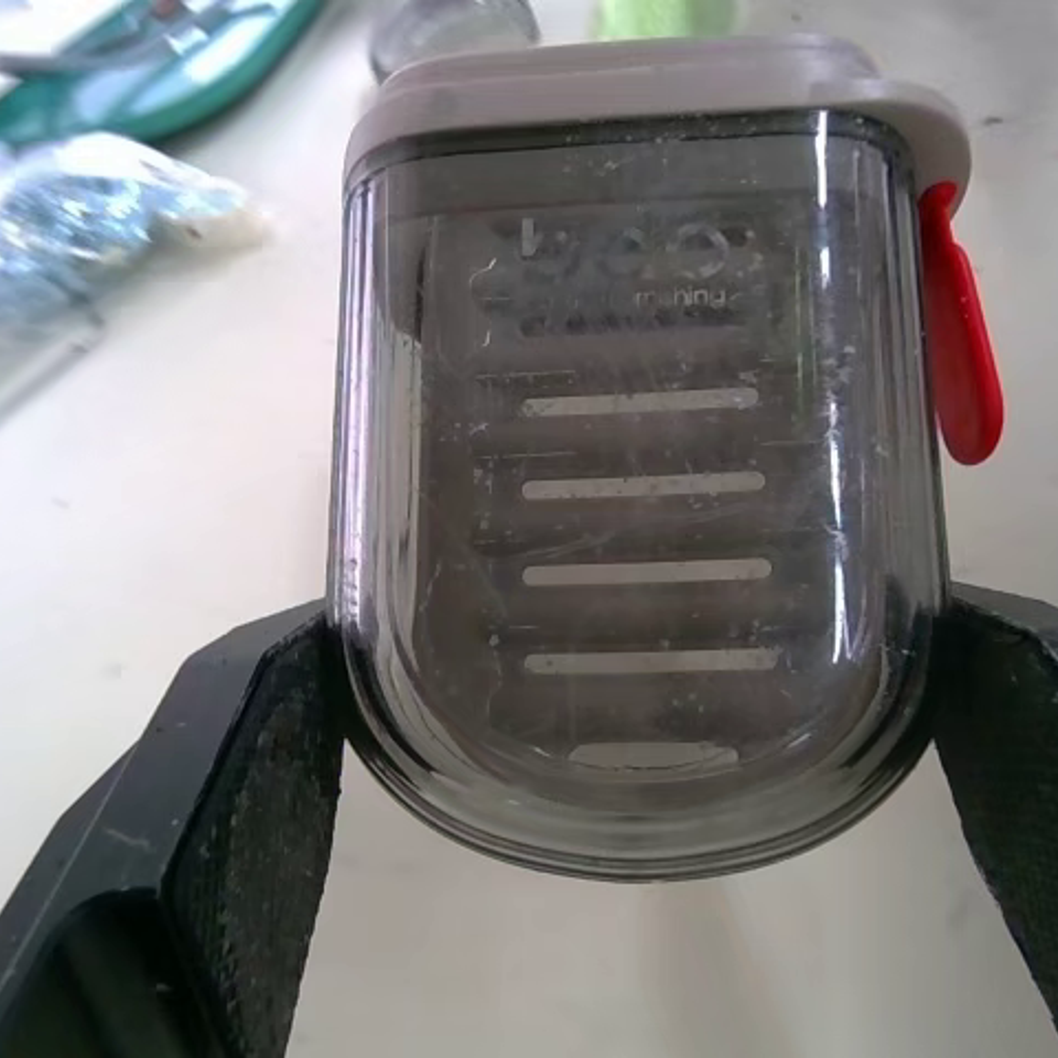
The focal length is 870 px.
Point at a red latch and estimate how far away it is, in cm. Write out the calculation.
Location: (957, 340)
Edge pixels: (938, 186), (977, 461)
Size in the image = √((977 - 938)² + (461 - 186)²) = 278 px
True size ≈ 3.1 cm
Depth = focal length · true size / size in the image = 870 · 3.1 / 278 = 9.7 cm
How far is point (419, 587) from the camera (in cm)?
8.8
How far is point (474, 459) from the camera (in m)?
0.09
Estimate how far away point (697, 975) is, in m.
0.13
